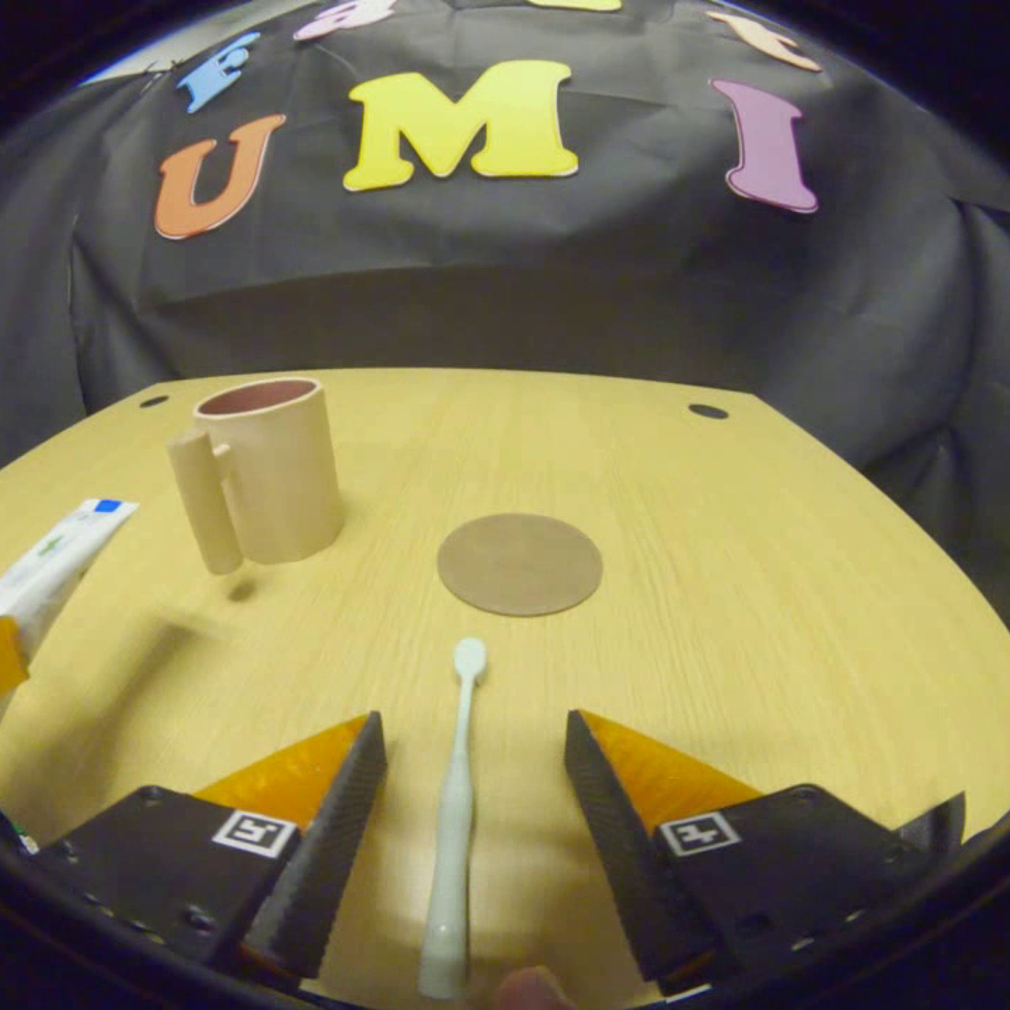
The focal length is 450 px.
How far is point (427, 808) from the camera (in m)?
0.12
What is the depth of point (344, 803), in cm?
9.0
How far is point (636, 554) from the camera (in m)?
0.25
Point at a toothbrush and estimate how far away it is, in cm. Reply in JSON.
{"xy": [452, 821], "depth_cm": 11.1}
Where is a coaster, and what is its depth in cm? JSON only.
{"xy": [519, 563], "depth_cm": 24.5}
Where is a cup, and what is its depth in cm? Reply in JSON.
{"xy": [267, 470], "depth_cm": 20.3}
